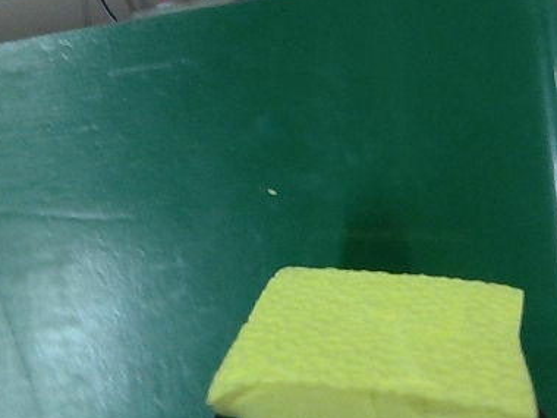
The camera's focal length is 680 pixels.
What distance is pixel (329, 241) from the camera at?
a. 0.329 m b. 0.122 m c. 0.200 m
c.
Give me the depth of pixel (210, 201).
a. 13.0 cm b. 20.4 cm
b.
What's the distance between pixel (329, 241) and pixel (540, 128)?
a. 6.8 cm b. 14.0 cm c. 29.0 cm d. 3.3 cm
a.
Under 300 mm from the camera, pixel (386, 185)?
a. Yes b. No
a.
